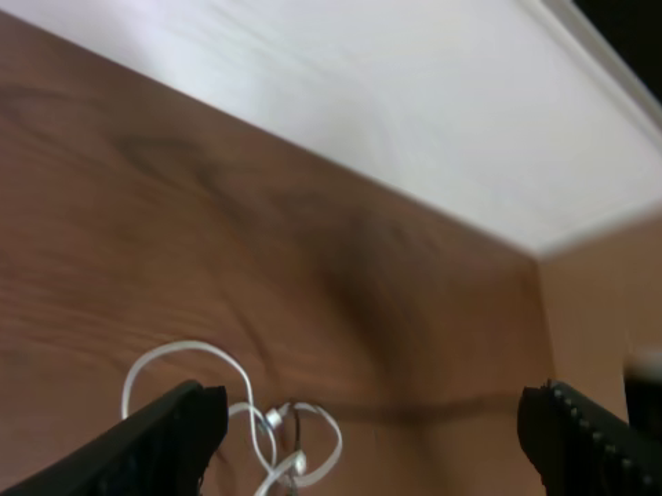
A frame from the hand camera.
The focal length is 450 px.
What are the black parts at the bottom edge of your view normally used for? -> Gripping objects
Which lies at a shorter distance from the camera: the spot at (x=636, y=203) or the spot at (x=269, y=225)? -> the spot at (x=269, y=225)
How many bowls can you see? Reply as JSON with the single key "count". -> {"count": 0}
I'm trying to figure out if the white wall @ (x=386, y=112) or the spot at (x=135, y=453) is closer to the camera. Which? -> the spot at (x=135, y=453)
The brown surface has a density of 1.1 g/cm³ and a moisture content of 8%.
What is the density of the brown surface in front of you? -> 1.1 g/cm³
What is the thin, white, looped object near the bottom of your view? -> A cable
